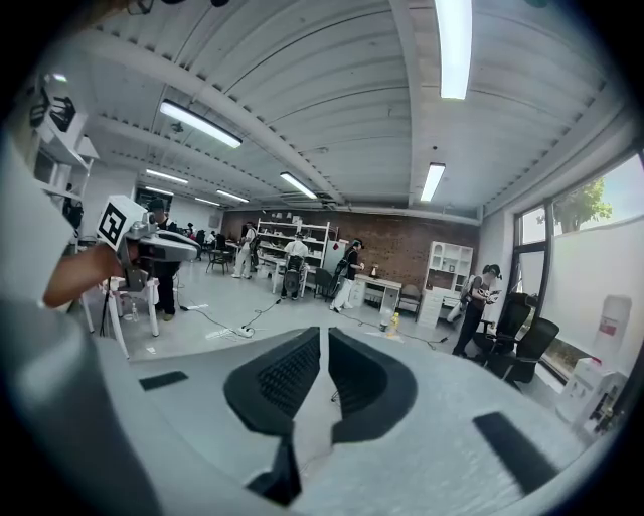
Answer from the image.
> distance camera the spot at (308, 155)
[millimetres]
Approximately 2502 millimetres.
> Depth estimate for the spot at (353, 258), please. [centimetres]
Maybe 321.7 centimetres.
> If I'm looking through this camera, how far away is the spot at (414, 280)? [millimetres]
3595 millimetres, roughly.
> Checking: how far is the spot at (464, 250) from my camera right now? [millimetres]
About 2837 millimetres.
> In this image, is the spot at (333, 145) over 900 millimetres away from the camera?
Yep.
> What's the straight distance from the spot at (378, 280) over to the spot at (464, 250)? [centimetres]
Roughly 226.9 centimetres in a straight line.
